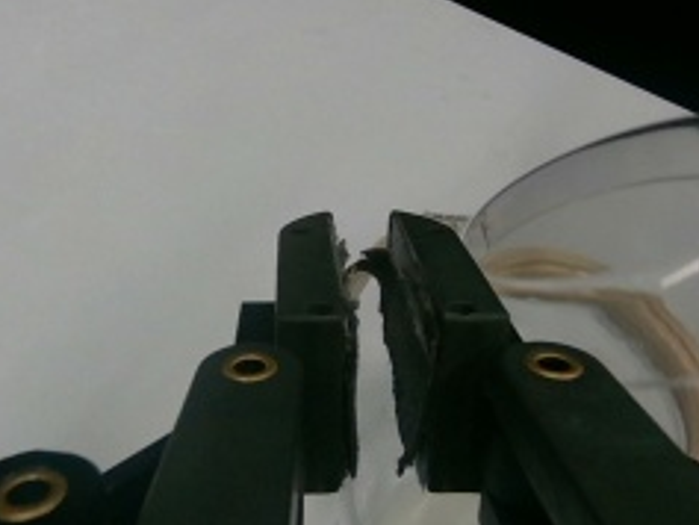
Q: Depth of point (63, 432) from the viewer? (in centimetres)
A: 20.9cm, roughly.
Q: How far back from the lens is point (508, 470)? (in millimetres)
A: Looks like 75mm.
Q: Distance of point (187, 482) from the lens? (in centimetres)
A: 5.6cm, roughly.
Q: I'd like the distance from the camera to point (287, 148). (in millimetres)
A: Looks like 337mm.
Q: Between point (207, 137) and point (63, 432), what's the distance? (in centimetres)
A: Around 17.0cm.
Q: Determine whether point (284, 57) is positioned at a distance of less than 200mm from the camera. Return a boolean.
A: false
